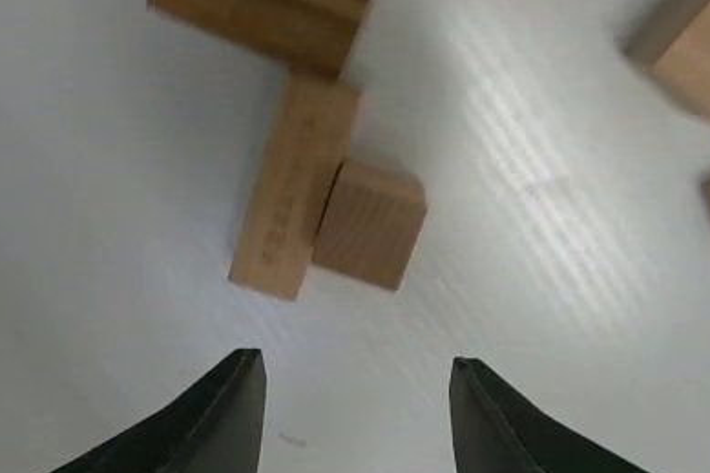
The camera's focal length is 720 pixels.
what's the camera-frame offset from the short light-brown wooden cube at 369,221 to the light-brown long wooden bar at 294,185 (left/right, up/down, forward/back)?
Left 2.4 centimetres / up 1.3 centimetres / forward 1.3 centimetres
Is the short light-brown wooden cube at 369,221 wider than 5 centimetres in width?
No
